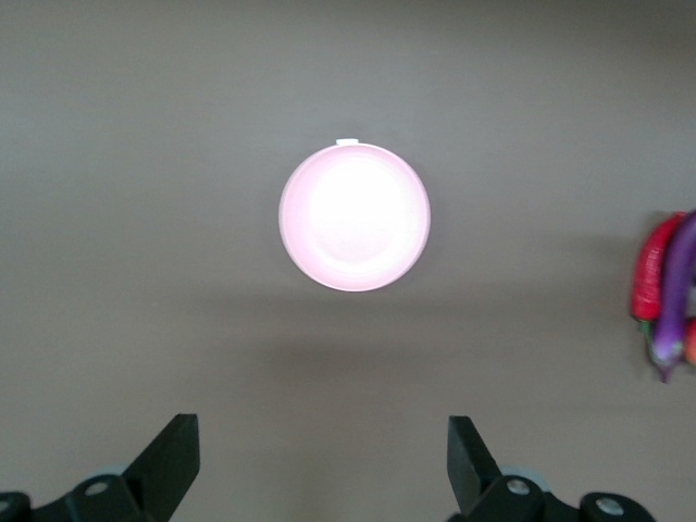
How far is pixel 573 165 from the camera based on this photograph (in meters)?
0.576

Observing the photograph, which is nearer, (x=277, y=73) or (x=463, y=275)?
(x=277, y=73)

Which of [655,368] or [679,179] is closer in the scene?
[679,179]

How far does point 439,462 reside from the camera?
63.8 cm

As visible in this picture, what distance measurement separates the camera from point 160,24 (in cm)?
54.4

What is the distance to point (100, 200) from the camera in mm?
578

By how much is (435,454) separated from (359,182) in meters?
0.420

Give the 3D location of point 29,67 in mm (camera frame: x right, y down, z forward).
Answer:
(-423, -260, 551)

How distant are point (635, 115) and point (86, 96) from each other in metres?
0.739

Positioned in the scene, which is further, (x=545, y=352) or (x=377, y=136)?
(x=545, y=352)

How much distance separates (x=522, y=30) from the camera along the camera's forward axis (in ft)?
1.801

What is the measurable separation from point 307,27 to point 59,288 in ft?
1.638

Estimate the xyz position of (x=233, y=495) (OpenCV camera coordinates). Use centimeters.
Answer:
(-18.2, 35.4, 64.5)

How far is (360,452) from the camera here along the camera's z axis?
2.084 feet

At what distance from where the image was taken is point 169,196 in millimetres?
577

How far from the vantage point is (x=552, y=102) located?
56.3 cm

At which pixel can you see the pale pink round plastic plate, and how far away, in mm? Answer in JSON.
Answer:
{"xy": [355, 218], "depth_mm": 581}

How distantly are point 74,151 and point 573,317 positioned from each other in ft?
2.417
